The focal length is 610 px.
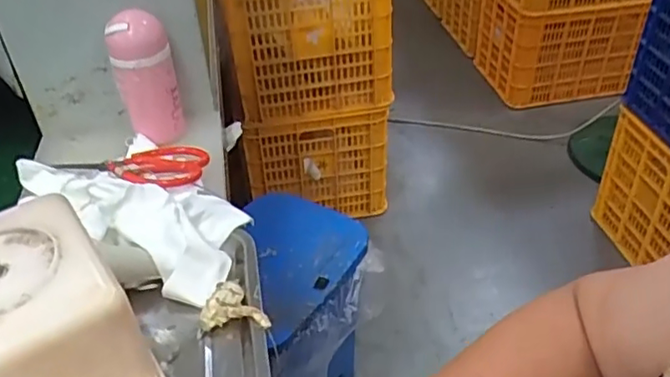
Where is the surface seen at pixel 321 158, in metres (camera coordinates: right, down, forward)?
(-0.041, -0.087, 1.798)

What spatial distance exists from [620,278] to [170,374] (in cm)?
37.0

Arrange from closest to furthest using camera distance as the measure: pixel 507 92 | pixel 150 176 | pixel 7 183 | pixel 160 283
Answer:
pixel 160 283
pixel 150 176
pixel 7 183
pixel 507 92

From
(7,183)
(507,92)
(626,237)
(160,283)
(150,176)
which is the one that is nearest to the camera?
(160,283)

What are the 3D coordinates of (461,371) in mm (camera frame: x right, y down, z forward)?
(75, 109, 363)

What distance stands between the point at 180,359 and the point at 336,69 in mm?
1190

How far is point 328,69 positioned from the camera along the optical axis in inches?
63.79

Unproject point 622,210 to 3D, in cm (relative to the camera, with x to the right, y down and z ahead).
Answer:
(81.4, 6.3, 172.3)

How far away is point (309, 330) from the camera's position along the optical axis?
1.017 m

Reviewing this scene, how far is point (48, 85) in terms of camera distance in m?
0.825

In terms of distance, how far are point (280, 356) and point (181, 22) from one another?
525 mm

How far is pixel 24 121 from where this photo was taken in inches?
34.11

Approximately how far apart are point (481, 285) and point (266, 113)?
2.567 feet

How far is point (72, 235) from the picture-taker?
0.438 metres

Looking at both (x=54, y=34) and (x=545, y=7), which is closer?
(x=54, y=34)

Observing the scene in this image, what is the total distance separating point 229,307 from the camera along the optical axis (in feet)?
1.847

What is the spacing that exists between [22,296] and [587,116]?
2.054 meters

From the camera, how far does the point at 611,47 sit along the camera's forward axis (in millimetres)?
2204

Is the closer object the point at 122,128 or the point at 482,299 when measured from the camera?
the point at 122,128

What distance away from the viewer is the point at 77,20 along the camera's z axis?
0.769 m

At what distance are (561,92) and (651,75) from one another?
2.780 ft

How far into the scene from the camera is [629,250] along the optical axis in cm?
170.5

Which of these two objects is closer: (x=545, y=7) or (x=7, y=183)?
(x=7, y=183)
